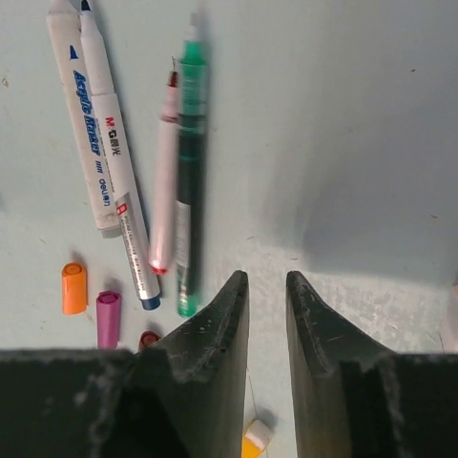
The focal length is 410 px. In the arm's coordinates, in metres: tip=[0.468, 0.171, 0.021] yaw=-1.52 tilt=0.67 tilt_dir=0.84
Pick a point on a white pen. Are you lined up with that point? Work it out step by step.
White pen: pixel (162, 224)
Spot straight below the gripper: (281, 265)
Error right in the picture ≈ -0.055 m
Error up in the picture ≈ 0.008 m
Picture right, in the arm's axes = (cos(yaw), sin(yaw)) = (cos(-1.52), sin(-1.52)) = (0.051, -0.999)
Picture up, in the arm's axes = (-sin(yaw), cos(yaw)) = (0.999, 0.051)
Move = error right × picture right + error up × picture up = -0.055 × (0.051, -0.999) + 0.008 × (0.999, 0.051) = (0.005, 0.055) m
Goal = tip + move = (0.468, 0.171) + (0.005, 0.055) = (0.473, 0.226) m
Distance to move = √(0.005² + 0.055²) = 0.055 m
Lined up (within 0.02 m)? 0.055 ≥ 0.02, so no
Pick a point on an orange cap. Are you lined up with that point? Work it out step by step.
Orange cap: pixel (75, 281)
Spot straight below the gripper: (281, 265)
Error right in the picture ≈ -0.122 m
Error up in the picture ≈ -0.038 m
Picture right, in the arm's axes = (cos(yaw), sin(yaw)) = (cos(-1.52), sin(-1.52)) = (0.051, -0.999)
Picture up, in the arm's axes = (-sin(yaw), cos(yaw)) = (0.999, 0.051)
Move = error right × picture right + error up × picture up = -0.122 × (0.051, -0.999) + (-0.038) × (0.999, 0.051) = (-0.044, 0.120) m
Goal = tip + move = (0.468, 0.171) + (-0.044, 0.120) = (0.424, 0.291) m
Distance to move = √((-0.044)² + 0.120²) = 0.128 m
Lined up (within 0.02 m)? 0.128 ≥ 0.02, so no
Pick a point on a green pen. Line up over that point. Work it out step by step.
Green pen: pixel (193, 64)
Spot straight below the gripper: (281, 265)
Error right in the picture ≈ -0.030 m
Error up in the picture ≈ 0.072 m
Picture right, in the arm's axes = (cos(yaw), sin(yaw)) = (cos(-1.52), sin(-1.52)) = (0.051, -0.999)
Picture up, in the arm's axes = (-sin(yaw), cos(yaw)) = (0.999, 0.051)
Move = error right × picture right + error up × picture up = -0.030 × (0.051, -0.999) + 0.072 × (0.999, 0.051) = (0.070, 0.034) m
Goal = tip + move = (0.468, 0.171) + (0.070, 0.034) = (0.538, 0.205) m
Distance to move = √(0.070² + 0.034²) = 0.078 m
Lined up already (within 0.02 m)? 0.078 ≥ 0.02, so no
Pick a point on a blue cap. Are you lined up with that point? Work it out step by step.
Blue cap: pixel (151, 302)
Spot straight below the gripper: (281, 265)
Error right in the picture ≈ -0.067 m
Error up in the picture ≈ -0.034 m
Picture right, in the arm's axes = (cos(yaw), sin(yaw)) = (cos(-1.52), sin(-1.52)) = (0.051, -0.999)
Picture up, in the arm's axes = (-sin(yaw), cos(yaw)) = (0.999, 0.051)
Move = error right × picture right + error up × picture up = -0.067 × (0.051, -0.999) + (-0.034) × (0.999, 0.051) = (-0.037, 0.065) m
Goal = tip + move = (0.468, 0.171) + (-0.037, 0.065) = (0.431, 0.236) m
Distance to move = √((-0.037)² + 0.065²) = 0.075 m
Lined up (within 0.02 m)? 0.075 ≥ 0.02, so no
